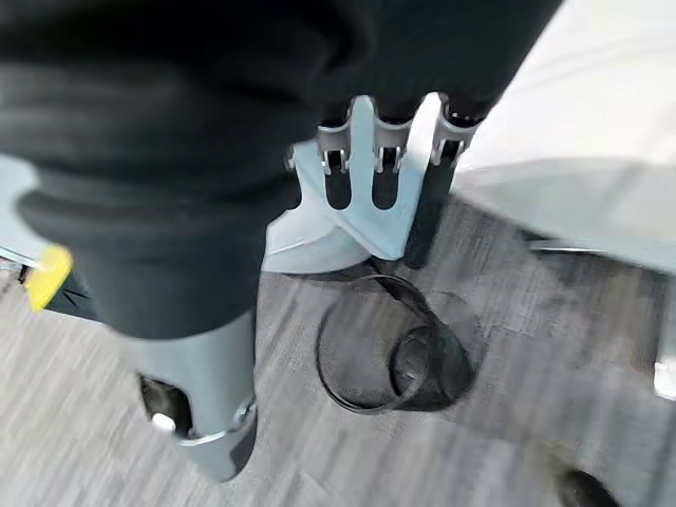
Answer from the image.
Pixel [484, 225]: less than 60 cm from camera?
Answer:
no
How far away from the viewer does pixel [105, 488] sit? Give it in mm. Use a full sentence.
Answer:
Looking through the camera, pixel [105, 488] is about 1045 mm away.
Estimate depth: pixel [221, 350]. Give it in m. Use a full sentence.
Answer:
The distance between the lens and pixel [221, 350] is 0.06 m.
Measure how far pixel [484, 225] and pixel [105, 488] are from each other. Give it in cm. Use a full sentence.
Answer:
The 3D distance between pixel [484, 225] and pixel [105, 488] comes to 135 cm.
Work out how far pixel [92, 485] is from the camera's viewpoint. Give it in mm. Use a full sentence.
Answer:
Relative to the camera, pixel [92, 485] sits at a depth of 1081 mm.
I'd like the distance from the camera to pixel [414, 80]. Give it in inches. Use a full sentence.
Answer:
The camera sees pixel [414, 80] at a depth of 3 in.
